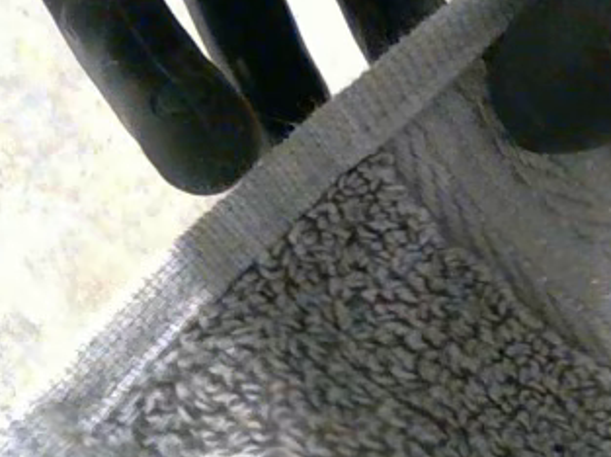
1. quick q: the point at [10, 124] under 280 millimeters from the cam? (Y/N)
N.
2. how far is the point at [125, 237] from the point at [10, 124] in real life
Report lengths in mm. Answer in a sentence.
They're about 120 millimeters apart.
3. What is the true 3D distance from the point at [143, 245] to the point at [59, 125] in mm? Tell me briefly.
Somewhere around 111 millimeters.
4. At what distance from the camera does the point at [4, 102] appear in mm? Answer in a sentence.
The point at [4, 102] sits about 615 millimeters away.
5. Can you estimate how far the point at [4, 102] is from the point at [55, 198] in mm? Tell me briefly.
Looks like 81 millimeters.
